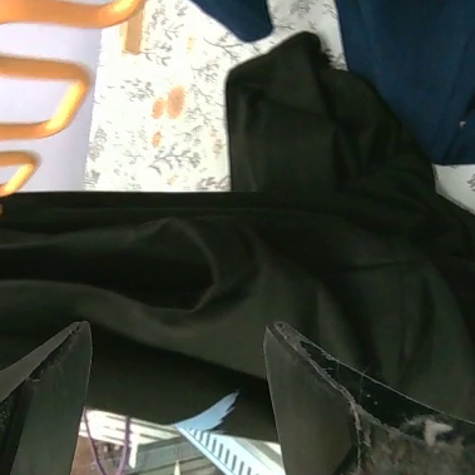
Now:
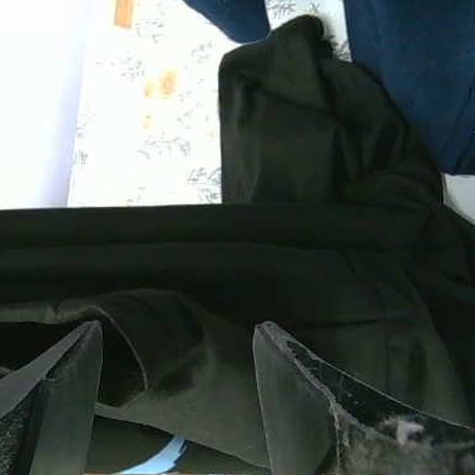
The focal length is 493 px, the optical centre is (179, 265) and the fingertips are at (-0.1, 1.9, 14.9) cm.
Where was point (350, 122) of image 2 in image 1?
[347, 122]
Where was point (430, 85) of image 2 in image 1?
[417, 86]
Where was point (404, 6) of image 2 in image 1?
[391, 18]
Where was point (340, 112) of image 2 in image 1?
[338, 114]
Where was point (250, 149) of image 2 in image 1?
[255, 155]
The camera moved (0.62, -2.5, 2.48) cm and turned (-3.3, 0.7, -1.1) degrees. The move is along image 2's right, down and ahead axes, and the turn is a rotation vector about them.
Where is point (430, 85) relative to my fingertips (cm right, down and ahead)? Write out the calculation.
In image 1: (417, 86)
Lens distortion: small
With the camera's turn undone = (417, 86) rotated by (3.3, -0.7, 1.1) degrees = (419, 59)
Disparity in y = 59 - 85 = -26 px
Pixels from centre = 59 - 265 = -206 px
Depth = (focal length * move down - pixels from centre * move ahead) / disparity = (493 * (-2.5) - (-206) * 2.48) / (-26) = (-1232.5 - (-510.88)) / (-26) = -721.62 / (-26) = 27.8 cm
Right of the camera: about 14.4 cm
Down from the camera: about -10.2 cm
From the fingertips = (right, down, depth) - fingertips = (14.4, -10.2, 27.8) - (-0.1, 1.9, 14.9) = (14.5, -12.1, 12.9) cm
Between the fingers? no
